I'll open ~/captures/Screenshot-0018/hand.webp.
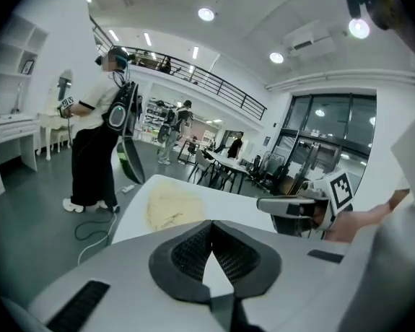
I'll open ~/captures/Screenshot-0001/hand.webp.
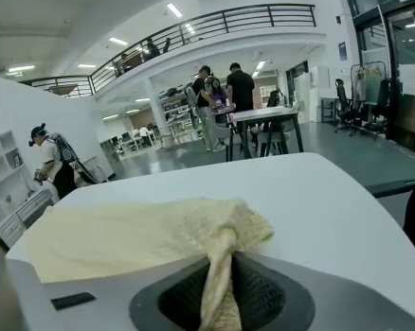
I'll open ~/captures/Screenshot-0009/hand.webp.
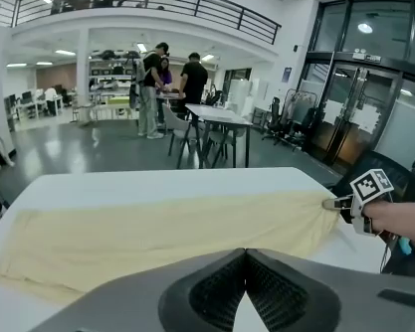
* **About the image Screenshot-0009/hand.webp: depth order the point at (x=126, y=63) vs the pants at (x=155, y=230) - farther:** The point at (x=126, y=63)
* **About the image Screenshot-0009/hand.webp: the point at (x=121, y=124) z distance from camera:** 378 cm
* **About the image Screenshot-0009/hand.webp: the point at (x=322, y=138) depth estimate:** 306 cm
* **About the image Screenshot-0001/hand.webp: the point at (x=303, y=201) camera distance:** 20 cm
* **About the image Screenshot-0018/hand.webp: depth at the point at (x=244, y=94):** 453 cm
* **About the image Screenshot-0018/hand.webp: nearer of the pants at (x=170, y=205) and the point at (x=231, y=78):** The pants at (x=170, y=205)
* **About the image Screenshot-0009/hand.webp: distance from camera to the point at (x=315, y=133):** 329 cm
